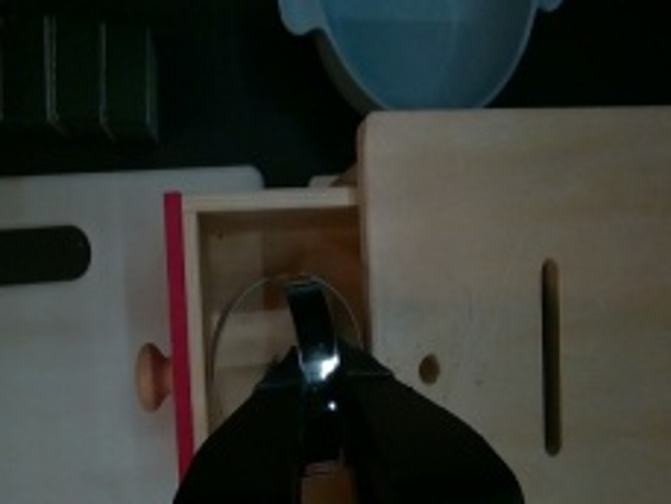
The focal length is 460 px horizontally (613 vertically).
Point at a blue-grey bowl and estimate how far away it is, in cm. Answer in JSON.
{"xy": [417, 16], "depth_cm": 27.4}
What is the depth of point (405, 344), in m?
0.171
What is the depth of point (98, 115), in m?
0.222
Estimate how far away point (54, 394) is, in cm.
25.0
